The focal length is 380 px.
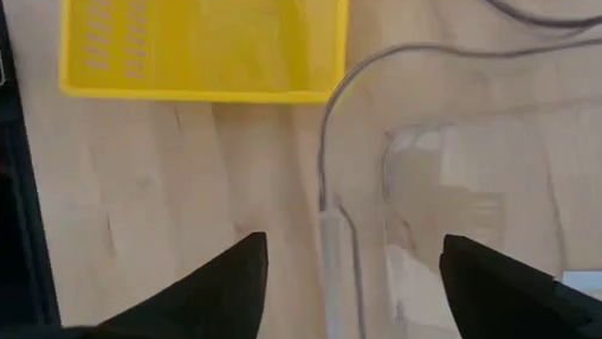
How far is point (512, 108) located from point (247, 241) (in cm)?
17.0

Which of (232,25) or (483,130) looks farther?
(232,25)

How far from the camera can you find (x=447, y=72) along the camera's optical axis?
0.209 metres

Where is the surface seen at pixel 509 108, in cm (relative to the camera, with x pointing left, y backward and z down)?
(-11.3, -20.1, -3.3)

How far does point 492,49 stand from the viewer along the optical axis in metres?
0.202

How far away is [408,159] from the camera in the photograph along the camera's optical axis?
21.4cm

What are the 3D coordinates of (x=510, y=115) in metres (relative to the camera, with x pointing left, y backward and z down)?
(-0.113, -0.200, -0.029)

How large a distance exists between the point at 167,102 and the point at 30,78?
0.112 meters

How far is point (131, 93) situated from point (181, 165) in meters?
0.066

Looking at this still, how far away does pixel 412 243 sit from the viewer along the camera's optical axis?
21.4 centimetres

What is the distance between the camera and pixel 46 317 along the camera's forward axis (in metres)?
0.281

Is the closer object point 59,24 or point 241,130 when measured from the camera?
point 241,130

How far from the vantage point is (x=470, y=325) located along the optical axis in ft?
0.281

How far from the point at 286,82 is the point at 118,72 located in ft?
0.321

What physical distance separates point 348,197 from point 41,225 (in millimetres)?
221

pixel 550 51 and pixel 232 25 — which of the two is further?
pixel 232 25

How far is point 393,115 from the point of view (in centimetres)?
21.7

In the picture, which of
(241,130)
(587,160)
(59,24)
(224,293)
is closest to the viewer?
(224,293)

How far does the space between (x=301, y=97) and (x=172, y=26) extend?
11.8 centimetres

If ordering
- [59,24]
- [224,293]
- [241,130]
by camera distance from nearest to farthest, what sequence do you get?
[224,293]
[241,130]
[59,24]

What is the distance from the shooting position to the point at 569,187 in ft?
0.633

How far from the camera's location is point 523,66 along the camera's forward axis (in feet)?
0.651

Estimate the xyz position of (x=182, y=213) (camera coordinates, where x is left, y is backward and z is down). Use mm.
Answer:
(76, -252, 29)
